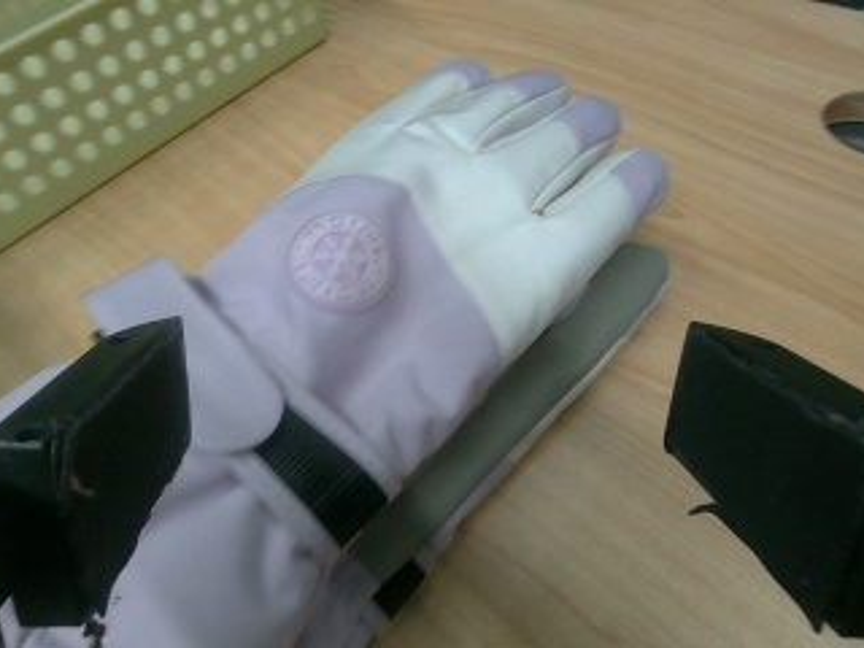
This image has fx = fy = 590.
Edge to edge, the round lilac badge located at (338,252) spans 2.7 cm.
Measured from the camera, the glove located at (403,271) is 16.3 cm away.
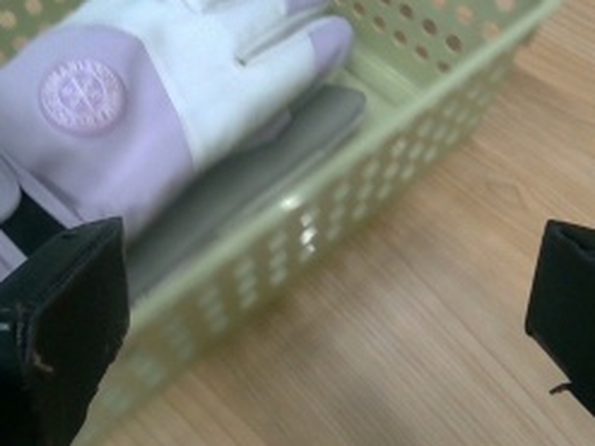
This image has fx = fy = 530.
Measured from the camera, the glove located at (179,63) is 20.4 cm away.
